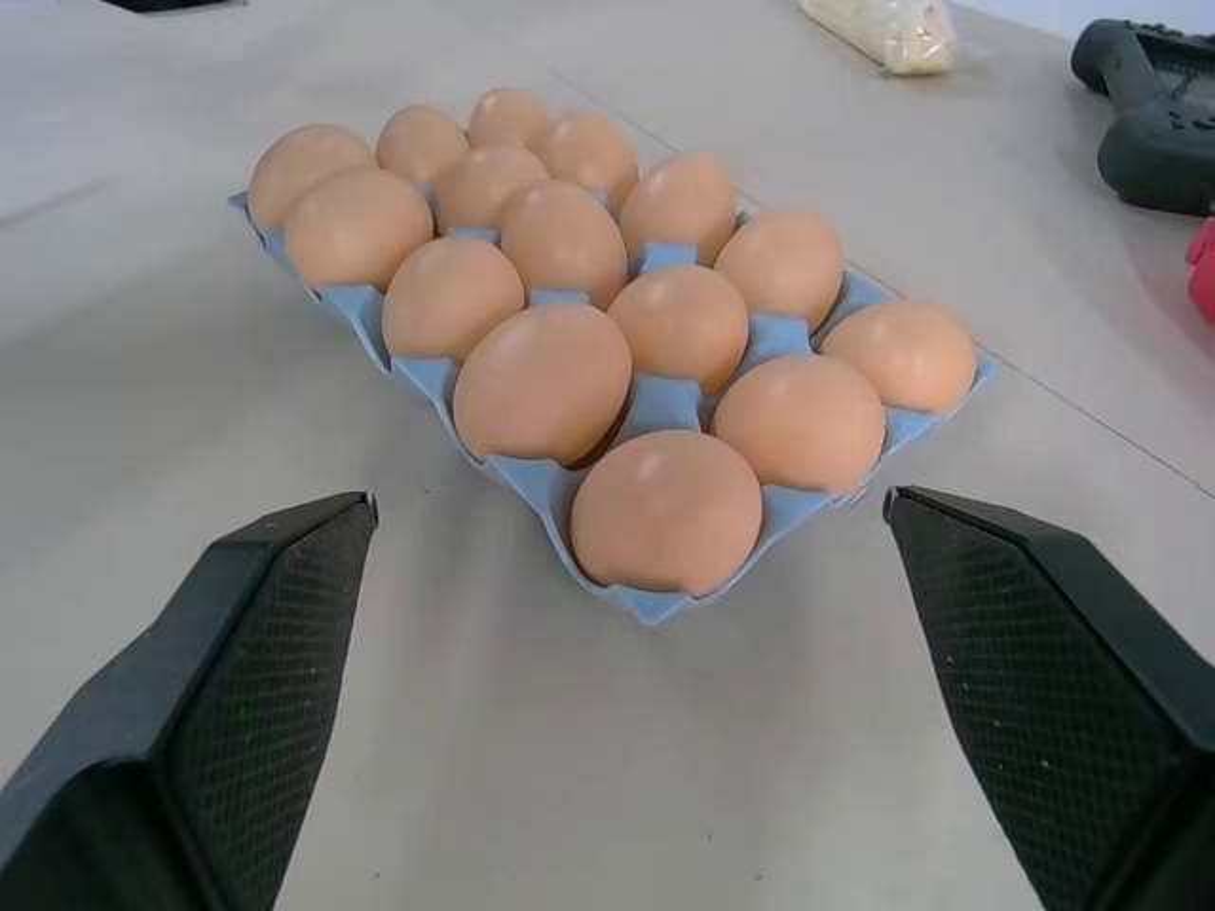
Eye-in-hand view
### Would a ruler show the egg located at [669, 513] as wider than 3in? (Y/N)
N.

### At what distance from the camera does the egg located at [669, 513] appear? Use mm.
163mm.

